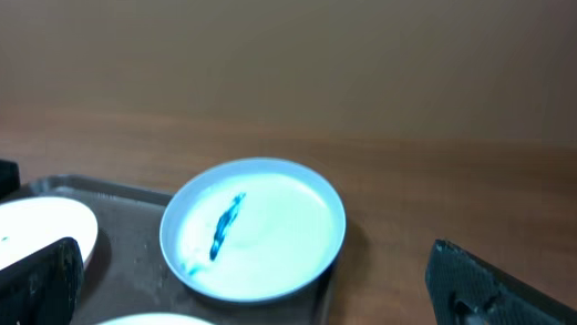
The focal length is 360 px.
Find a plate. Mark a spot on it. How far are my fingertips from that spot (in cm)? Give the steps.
Where the fingertips would meet: pixel (253, 256), depth ≈ 9.5 cm
Plate: pixel (254, 224), depth ≈ 37.7 cm
Ahead = object depth - fingertip depth = 37.7 - 9.5 = 28.2 cm
Right of the fingertips ≈ 0.0 cm
Down from the fingertips ≈ 7.0 cm
Total distance = √(ahead² + right² + down²) = √(28.2² + 0.0² + 7.0²) = 29.1 cm
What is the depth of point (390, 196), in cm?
44.4
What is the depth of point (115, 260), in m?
0.356
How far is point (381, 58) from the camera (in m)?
0.557
